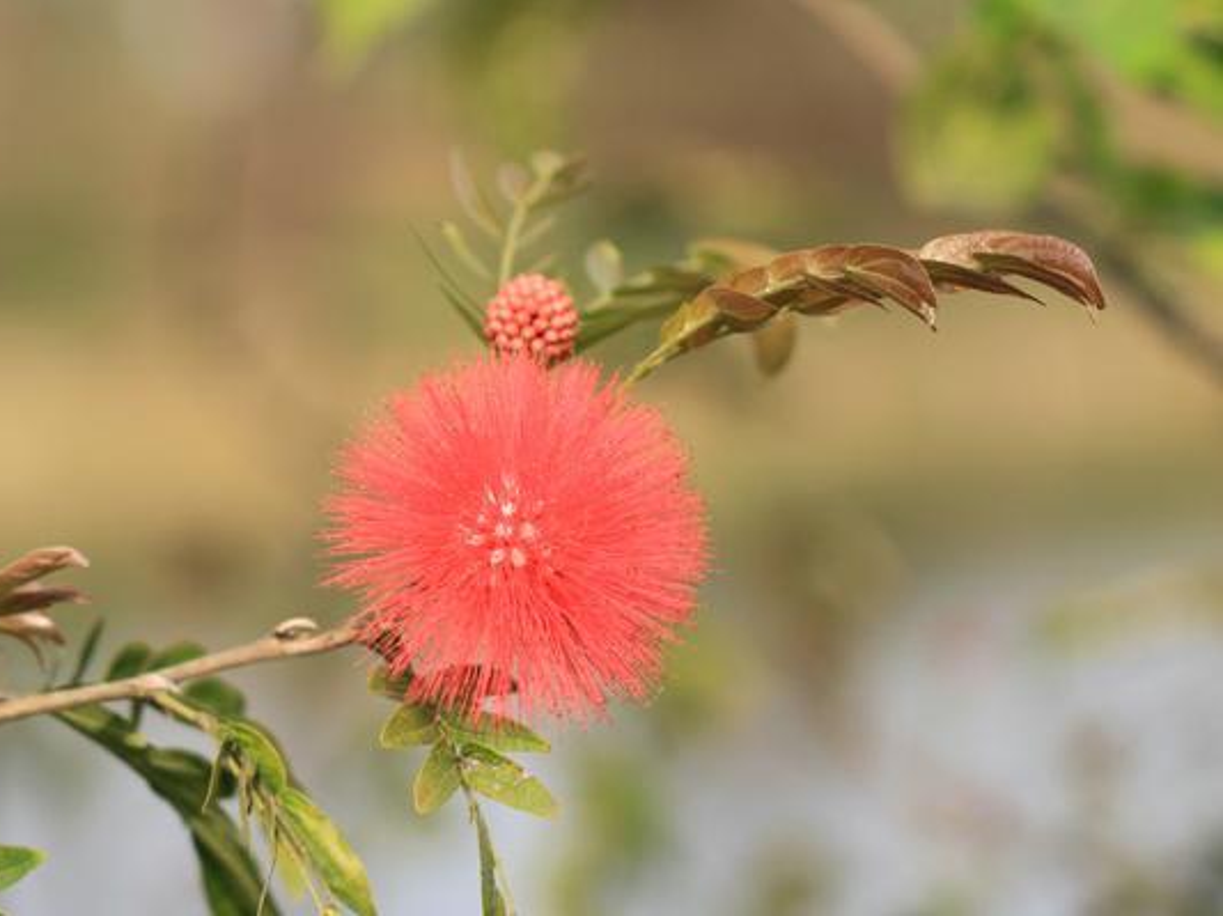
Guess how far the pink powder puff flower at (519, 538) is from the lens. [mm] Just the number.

446

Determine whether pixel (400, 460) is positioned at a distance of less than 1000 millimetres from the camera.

yes

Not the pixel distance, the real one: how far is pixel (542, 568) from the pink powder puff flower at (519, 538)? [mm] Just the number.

6

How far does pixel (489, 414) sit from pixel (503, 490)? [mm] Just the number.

12

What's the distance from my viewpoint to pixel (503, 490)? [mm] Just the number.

446

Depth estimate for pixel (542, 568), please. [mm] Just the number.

445

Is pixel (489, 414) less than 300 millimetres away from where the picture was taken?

no

